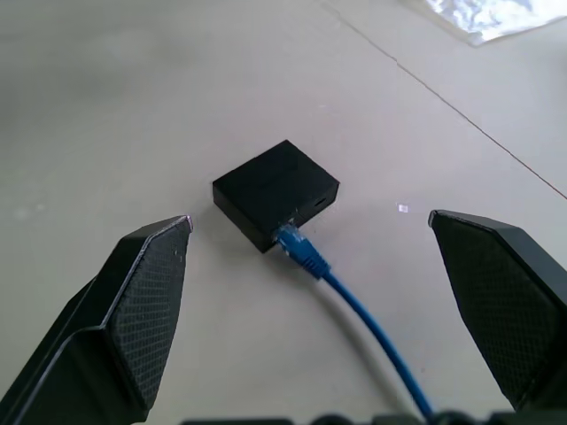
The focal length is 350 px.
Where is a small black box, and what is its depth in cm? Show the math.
Position in the image: (280, 188)
Edge pixels: (232, 222), (313, 162)
Apparent span = sqrt((313 - 232)^2 + (222 - 162)^2) = 101 px
True span: about 5.9 cm
Depth = focal length * true span / apparent span = 350 * 5.9 / 101 = 20.4 cm
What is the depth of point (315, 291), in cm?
17.7
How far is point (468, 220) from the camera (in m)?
0.086
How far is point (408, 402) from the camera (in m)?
0.148
